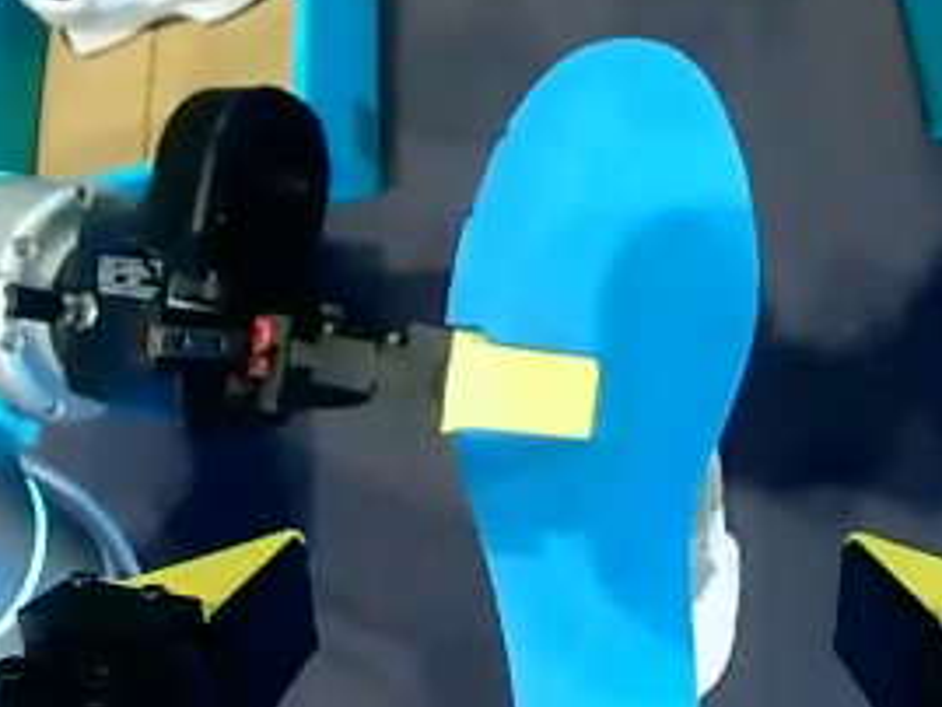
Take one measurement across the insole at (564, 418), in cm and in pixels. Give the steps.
Actual span: about 7.3 cm
Edge pixels: (447, 402), (718, 440)
Span in pixels = sqrt((718 - 447)^2 + (440 - 402)^2) = 274 px
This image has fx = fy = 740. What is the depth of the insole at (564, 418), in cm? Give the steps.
Distance = focal length * actual span / span in pixels = 740 * 7.3 / 274 = 19.7 cm
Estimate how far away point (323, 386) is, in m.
0.195
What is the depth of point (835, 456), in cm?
49.1
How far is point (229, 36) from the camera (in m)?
0.542
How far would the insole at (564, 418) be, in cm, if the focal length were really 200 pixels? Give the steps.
Distance = focal length * actual span / span in pixels = 200 * 7.3 / 274 = 5.3 cm
